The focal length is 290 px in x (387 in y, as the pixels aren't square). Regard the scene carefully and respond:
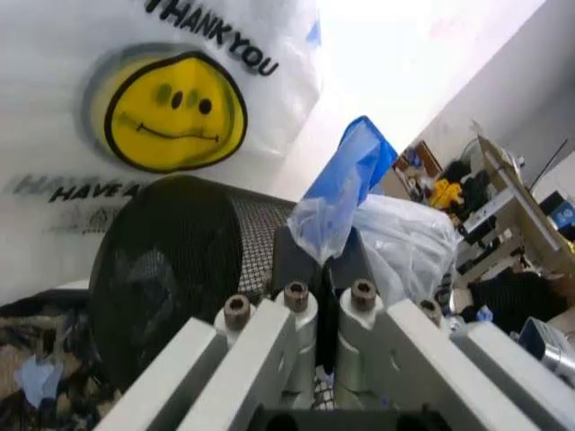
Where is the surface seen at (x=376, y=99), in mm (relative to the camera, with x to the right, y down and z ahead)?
(153, -146, 483)

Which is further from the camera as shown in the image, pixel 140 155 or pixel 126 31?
pixel 140 155

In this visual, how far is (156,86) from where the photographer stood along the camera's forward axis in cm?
25.8

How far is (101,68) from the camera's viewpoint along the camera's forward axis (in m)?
0.22

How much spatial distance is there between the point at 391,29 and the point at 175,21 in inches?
11.67

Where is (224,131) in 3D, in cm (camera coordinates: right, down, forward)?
(-7.3, -7.5, 34.6)

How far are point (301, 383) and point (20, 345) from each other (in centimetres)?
52.4

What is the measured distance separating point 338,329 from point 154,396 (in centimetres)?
5.8

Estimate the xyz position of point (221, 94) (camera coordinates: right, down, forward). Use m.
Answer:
(-0.069, -0.099, 0.316)

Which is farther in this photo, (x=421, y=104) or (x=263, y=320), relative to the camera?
(x=421, y=104)

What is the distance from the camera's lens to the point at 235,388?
61 mm

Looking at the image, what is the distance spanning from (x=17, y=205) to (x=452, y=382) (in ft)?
1.04

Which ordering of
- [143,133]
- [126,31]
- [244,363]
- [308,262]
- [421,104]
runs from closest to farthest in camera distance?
[244,363] < [308,262] < [126,31] < [143,133] < [421,104]

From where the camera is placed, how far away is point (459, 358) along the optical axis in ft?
0.21

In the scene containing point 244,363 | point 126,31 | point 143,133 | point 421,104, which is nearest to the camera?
point 244,363

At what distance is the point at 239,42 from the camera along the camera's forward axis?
291 millimetres

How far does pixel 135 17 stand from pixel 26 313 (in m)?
0.43

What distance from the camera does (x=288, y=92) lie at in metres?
0.36

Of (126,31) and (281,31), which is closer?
(126,31)

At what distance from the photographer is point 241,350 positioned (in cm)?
6.9

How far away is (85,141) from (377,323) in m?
0.27

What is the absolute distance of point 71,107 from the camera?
0.723ft

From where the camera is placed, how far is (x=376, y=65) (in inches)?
17.02
